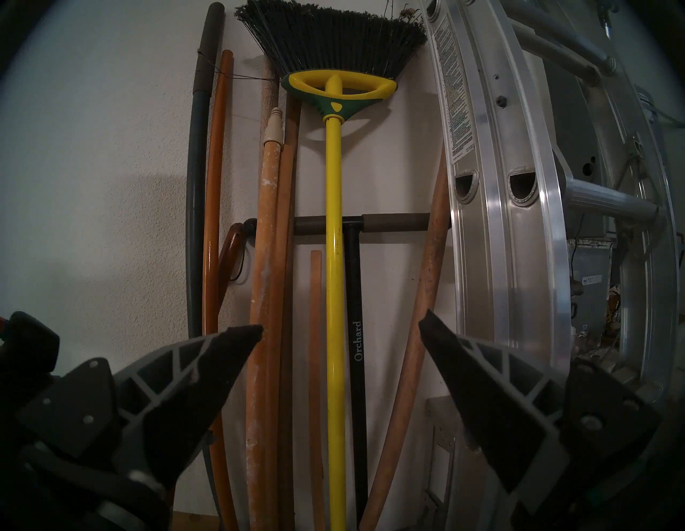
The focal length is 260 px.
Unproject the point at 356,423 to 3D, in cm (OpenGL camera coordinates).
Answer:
(3.4, -32.1, -48.5)

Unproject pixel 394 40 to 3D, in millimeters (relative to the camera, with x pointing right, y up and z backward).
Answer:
(108, 427, -450)

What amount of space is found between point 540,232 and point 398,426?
0.36 metres

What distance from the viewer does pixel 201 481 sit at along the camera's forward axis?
0.48 meters

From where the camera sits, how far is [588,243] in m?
0.69

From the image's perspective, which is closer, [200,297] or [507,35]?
[507,35]

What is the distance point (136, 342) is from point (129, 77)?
0.54 metres

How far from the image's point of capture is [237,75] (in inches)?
18.25

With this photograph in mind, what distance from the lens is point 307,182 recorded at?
1.643 feet

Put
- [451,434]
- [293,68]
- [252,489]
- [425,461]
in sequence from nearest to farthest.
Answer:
1. [252,489]
2. [293,68]
3. [451,434]
4. [425,461]

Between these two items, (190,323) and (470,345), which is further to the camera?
(190,323)

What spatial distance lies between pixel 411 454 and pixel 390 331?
0.31 meters

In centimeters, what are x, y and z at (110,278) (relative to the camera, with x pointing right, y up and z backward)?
(-44.6, -3.7, -44.9)

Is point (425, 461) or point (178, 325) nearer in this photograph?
point (178, 325)

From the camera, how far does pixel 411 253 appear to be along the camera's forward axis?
54.5 centimetres

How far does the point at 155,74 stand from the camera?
1.440 ft

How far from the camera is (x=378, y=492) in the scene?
399mm

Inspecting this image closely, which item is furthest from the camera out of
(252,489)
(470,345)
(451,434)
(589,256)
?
(589,256)

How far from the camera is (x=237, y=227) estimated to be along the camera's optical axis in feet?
1.54

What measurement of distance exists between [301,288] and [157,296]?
0.28 m

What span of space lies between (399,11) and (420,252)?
0.57 metres

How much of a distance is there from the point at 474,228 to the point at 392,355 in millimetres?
354

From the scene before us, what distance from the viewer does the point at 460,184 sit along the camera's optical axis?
12.43 inches
